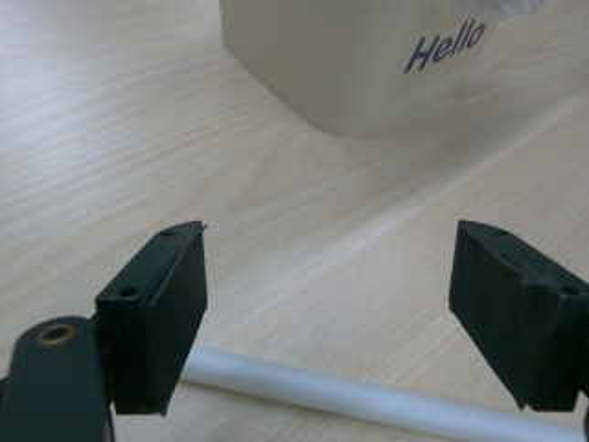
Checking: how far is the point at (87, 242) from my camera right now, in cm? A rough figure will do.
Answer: 18 cm
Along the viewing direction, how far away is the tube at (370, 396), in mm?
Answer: 142 mm
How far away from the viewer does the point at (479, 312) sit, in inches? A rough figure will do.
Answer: 3 in
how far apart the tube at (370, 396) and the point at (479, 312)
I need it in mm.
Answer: 71 mm
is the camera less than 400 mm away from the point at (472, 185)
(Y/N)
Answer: Y
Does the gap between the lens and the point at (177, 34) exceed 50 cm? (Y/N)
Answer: N
